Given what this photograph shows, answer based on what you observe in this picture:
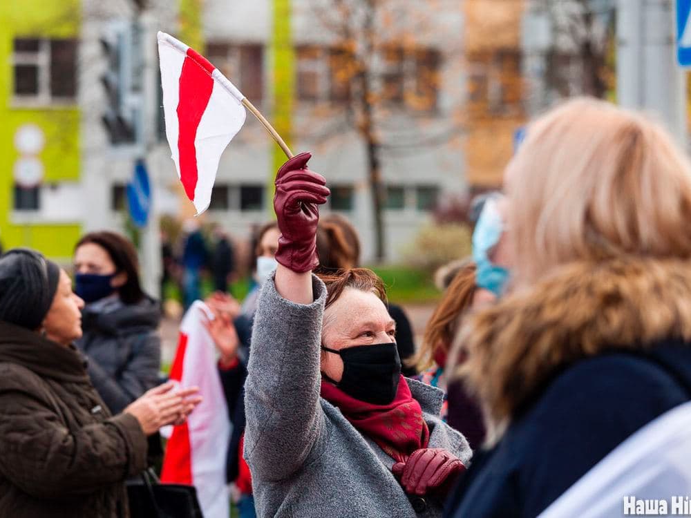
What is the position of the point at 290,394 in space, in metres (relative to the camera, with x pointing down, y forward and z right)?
(0.29, 2.39, -0.12)

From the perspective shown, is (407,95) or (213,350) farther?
(407,95)

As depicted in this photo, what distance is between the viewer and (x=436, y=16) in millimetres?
29084

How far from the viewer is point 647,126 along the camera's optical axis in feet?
6.05

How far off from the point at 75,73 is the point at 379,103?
10.1 meters

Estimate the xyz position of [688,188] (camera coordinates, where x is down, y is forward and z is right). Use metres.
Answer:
(-0.11, 1.80, 0.56)

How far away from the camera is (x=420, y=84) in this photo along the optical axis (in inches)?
1186

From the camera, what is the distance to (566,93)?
24.1 metres

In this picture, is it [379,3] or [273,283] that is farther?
[379,3]

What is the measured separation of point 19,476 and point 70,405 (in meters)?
0.32

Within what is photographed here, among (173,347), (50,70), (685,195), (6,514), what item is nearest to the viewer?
(685,195)

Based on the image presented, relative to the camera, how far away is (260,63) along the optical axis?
3526cm

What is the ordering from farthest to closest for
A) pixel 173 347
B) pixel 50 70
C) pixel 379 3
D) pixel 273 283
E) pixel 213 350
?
pixel 50 70
pixel 379 3
pixel 173 347
pixel 213 350
pixel 273 283

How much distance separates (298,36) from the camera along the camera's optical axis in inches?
1205

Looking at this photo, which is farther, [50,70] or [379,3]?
[50,70]

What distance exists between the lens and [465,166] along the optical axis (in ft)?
119

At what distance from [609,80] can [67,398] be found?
1536cm

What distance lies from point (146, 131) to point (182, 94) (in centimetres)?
894

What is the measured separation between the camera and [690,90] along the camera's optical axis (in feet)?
50.3

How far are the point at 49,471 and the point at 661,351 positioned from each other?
2375mm

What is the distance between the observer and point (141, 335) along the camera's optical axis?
516 cm

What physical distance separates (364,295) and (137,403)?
1.46 metres

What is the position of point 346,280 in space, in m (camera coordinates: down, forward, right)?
(0.06, 2.89, 0.00)
